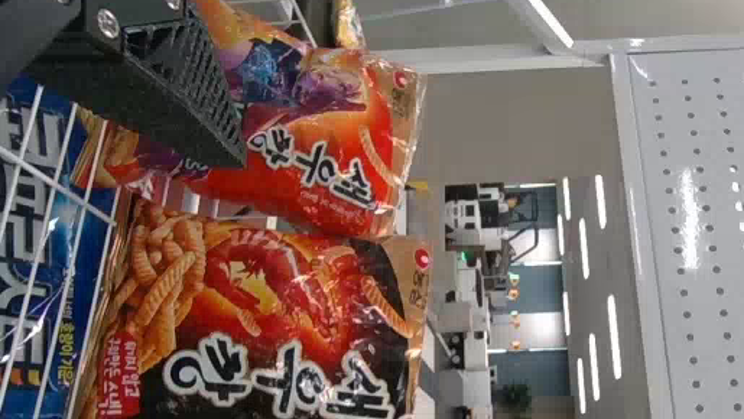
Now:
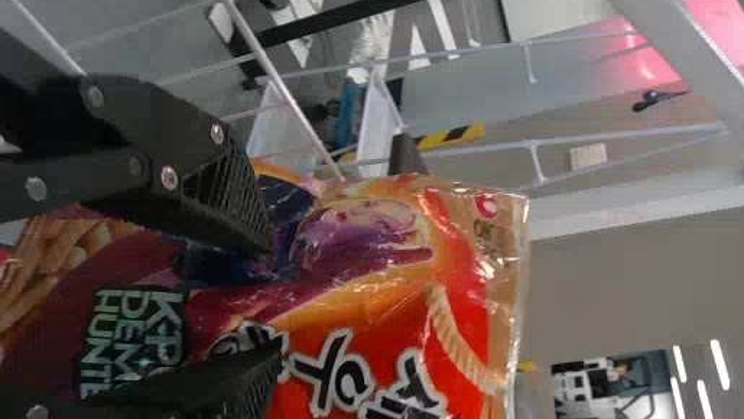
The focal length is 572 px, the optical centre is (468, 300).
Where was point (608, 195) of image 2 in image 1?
[461, 52]
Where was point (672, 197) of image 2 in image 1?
[496, 58]
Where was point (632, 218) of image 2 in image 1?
[473, 68]
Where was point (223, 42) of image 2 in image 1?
out of view
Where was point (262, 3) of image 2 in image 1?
out of view
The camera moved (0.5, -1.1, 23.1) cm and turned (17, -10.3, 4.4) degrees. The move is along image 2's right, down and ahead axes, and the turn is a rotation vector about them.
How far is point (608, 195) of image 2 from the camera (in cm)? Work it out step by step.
In image 1: (461, 52)
Lens distortion: small
Corrected for the turn = (461, 52) rotated by (-17, 10.3, -4.4) degrees = (550, 231)
Shift in x = 550 - 608 = -58 px
Pixels from centre = 550 - 468 = 82 px
Depth = (focal length * move right - pixels from centre * move ahead) / shift = (572 * 0.5 - 82 * 23.1) / (-58) = (286 - 1894.2) / (-58) = -1608.2 / (-58) = 27.7 cm
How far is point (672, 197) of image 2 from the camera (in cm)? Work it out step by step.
In image 1: (496, 58)
Lens distortion: small
Corrected for the turn = (496, 58) rotated by (-17, 10.3, -4.4) degrees = (584, 233)
Shift in x = 584 - 672 = -88 px
Pixels from centre = 584 - 468 = 116 px
Depth = (focal length * move right - pixels from centre * move ahead) / shift = (572 * 0.5 - 116 * 23.1) / (-88) = (286 - 2679.6) / (-88) = -2393.6 / (-88) = 27.2 cm
